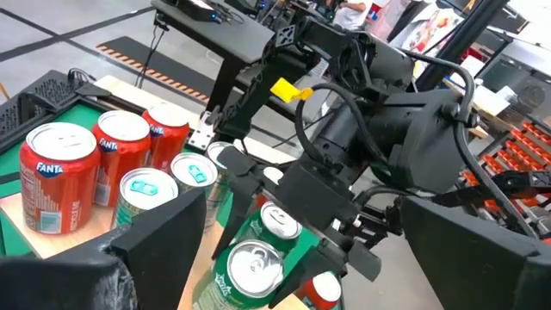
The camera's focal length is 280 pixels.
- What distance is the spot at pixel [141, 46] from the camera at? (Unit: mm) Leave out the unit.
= 2781
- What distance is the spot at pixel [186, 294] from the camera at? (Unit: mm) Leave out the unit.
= 336
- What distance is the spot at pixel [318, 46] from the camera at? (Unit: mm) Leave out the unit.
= 377
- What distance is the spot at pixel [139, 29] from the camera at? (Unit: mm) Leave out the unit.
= 3047
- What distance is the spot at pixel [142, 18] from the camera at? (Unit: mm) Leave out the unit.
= 3284
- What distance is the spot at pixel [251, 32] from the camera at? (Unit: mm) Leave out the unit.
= 1327
